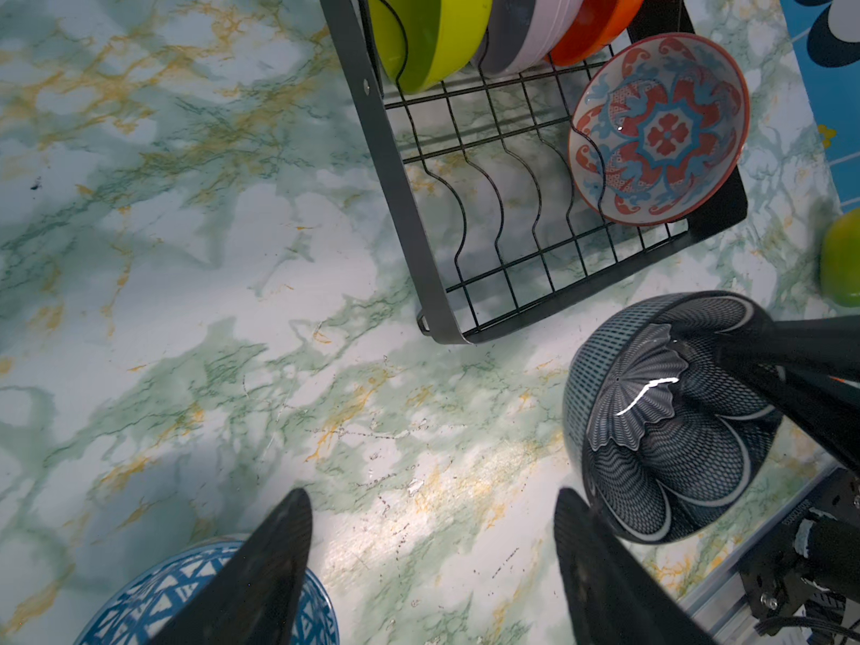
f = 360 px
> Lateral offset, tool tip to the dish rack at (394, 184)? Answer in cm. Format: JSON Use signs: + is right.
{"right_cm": -1.9}
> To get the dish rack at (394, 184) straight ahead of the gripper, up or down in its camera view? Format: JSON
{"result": "up"}
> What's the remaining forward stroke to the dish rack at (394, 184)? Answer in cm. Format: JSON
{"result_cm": 16.7}
